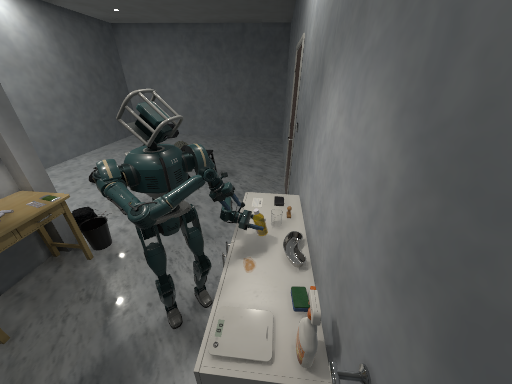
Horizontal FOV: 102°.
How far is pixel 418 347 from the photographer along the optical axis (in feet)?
0.977

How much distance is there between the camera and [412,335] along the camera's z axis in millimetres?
311

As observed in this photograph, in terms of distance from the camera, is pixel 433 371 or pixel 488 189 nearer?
pixel 488 189

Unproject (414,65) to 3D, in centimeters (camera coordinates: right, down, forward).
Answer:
(26.5, -21.1, 34.4)

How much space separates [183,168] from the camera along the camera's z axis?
109.7 cm

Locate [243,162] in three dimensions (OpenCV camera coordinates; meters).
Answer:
(-0.282, -0.665, 4.646)

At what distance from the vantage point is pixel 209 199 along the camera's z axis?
3.223m

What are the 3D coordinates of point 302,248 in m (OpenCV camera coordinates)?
(0.259, 0.315, 1.148)

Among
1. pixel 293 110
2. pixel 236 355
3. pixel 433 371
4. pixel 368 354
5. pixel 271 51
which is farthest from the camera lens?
pixel 271 51

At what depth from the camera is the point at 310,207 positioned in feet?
3.858

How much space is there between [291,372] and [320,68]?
136.4cm

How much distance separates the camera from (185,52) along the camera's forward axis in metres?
5.693

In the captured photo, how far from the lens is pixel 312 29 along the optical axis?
1511mm

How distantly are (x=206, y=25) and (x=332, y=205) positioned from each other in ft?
21.464

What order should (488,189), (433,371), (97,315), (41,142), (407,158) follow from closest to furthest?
(488,189)
(433,371)
(407,158)
(97,315)
(41,142)

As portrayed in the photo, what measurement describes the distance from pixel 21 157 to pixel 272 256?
2276 mm

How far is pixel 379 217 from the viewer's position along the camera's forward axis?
42.6 centimetres

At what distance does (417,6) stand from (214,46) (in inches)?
255.80

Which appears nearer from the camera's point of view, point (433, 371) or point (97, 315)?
point (433, 371)

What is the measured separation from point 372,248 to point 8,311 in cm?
269.0

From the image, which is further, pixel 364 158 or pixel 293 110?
pixel 293 110

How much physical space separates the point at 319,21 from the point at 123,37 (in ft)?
22.269

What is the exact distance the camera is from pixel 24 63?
12.173 ft
